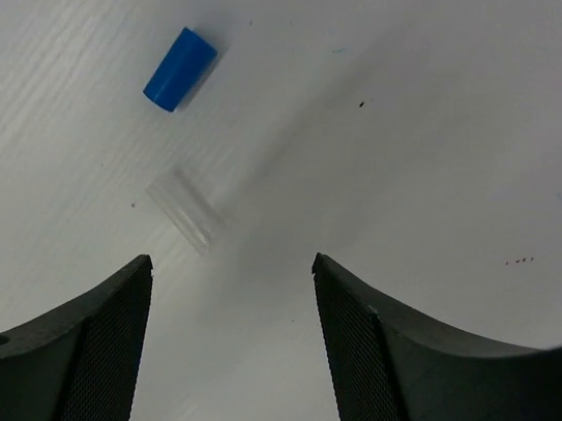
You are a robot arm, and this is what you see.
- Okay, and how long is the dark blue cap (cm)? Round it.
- 3 cm
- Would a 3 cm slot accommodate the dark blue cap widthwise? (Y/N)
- Y
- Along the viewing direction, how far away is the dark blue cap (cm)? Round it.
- 16 cm
